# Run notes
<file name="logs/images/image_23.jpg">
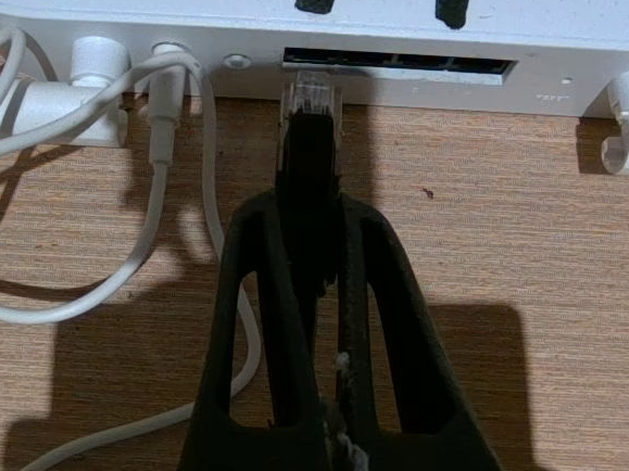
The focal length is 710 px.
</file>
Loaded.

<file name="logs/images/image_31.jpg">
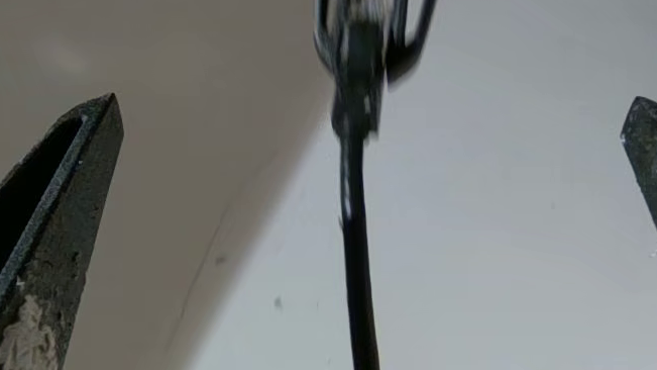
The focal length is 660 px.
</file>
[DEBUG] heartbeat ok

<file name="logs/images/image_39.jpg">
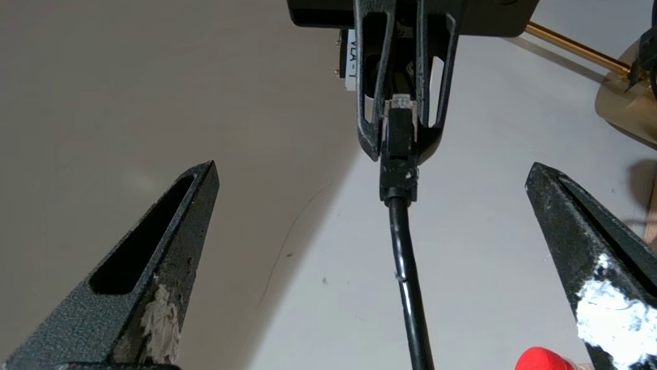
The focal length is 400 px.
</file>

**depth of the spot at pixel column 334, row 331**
40.2 cm.

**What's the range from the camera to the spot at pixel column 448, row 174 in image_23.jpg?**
19.6 cm.

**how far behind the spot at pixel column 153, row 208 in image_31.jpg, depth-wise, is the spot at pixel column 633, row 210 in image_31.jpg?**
6.7 cm.

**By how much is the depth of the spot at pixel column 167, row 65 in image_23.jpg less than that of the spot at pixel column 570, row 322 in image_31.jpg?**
29.2 cm.

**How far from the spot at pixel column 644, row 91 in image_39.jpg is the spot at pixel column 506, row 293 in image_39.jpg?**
28.6 cm.

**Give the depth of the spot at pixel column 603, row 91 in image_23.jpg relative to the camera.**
18.9 cm.

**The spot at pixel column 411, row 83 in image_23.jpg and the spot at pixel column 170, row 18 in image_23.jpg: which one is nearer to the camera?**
The spot at pixel column 170, row 18 in image_23.jpg.

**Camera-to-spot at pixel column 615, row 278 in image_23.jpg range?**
19.2 cm.

